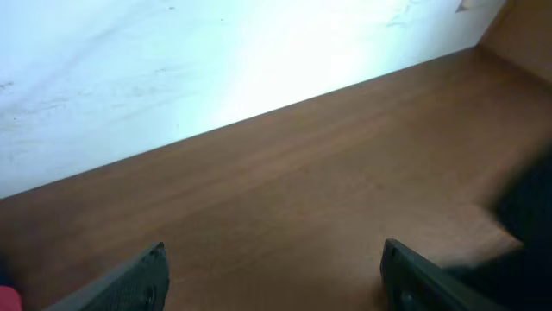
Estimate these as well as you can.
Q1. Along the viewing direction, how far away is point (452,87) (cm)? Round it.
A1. About 68 cm

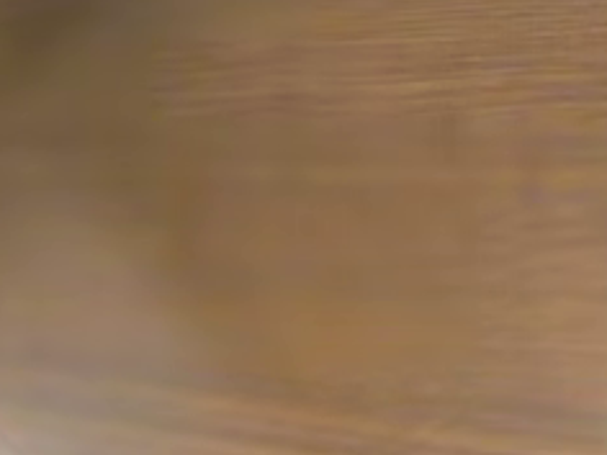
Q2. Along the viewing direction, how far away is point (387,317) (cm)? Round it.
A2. About 38 cm

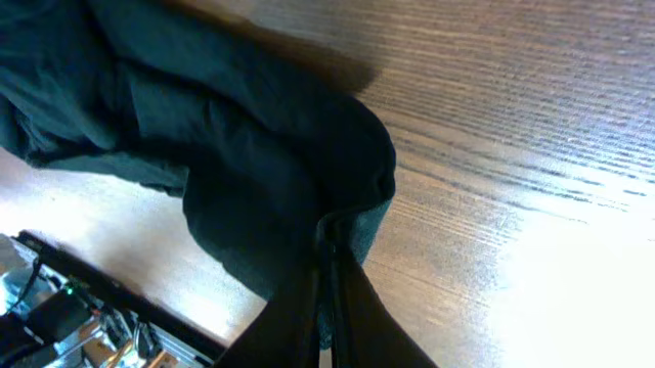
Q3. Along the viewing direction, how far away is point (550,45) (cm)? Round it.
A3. About 12 cm

